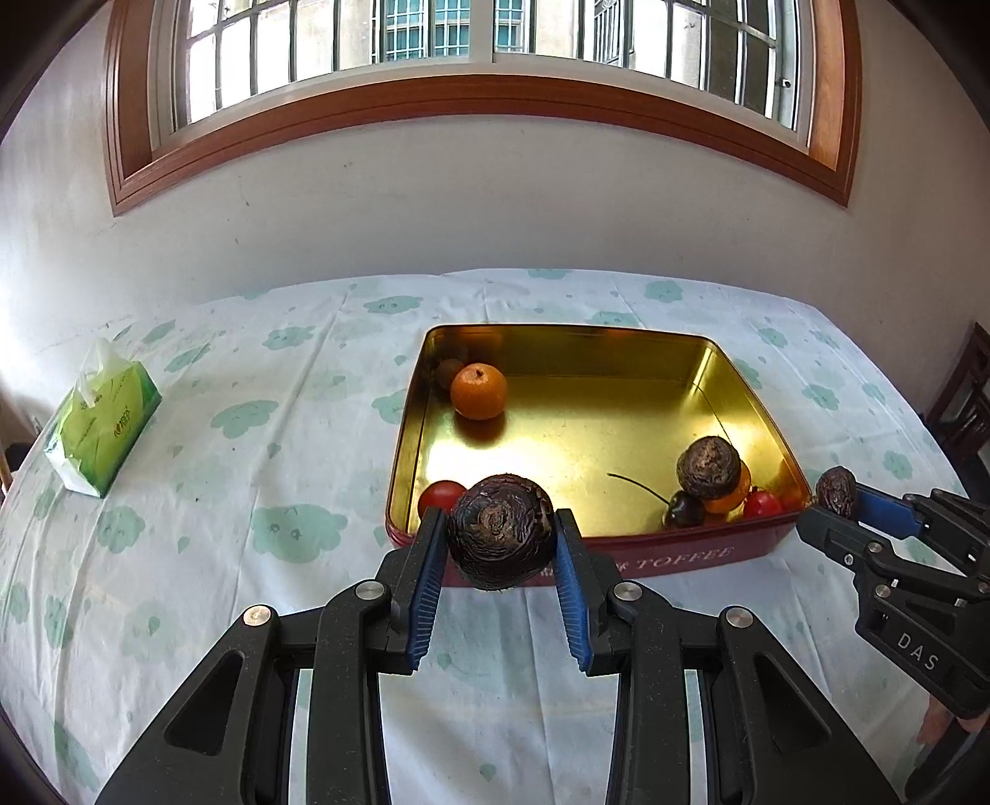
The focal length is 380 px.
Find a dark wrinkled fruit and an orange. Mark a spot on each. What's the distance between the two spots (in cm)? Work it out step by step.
Dark wrinkled fruit: pixel (500, 526), depth ≈ 10.7 cm
Orange: pixel (479, 389), depth ≈ 25.7 cm
Gap across the image ≈ 5.2 cm
Depth gap = 25.7 − 10.7 = 15.0 cm
Distance = √(gap across the image² + depth gap²) = √(5.2² + 15.0²) = 15.9 cm
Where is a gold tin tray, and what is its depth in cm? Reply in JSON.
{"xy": [599, 400], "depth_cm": 29.3}
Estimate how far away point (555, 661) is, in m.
0.155
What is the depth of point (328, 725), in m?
0.039
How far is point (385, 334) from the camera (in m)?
0.364
